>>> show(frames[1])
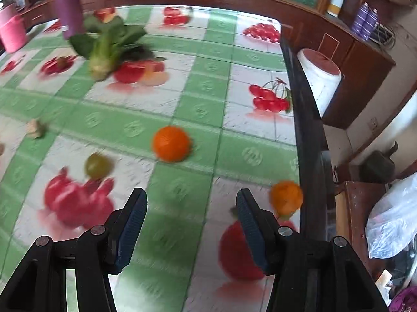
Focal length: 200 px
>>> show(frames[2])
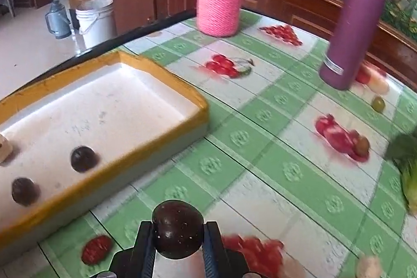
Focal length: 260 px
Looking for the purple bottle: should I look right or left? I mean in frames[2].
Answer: right
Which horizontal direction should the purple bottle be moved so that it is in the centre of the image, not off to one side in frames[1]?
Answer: right
